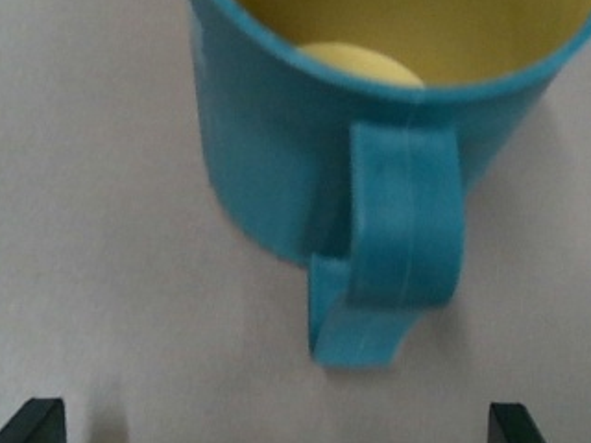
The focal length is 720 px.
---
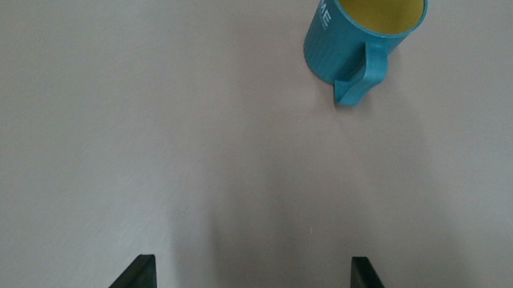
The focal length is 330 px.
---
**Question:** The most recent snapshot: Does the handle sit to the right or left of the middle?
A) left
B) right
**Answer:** B

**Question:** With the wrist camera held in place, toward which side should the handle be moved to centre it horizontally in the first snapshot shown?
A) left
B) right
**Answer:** A

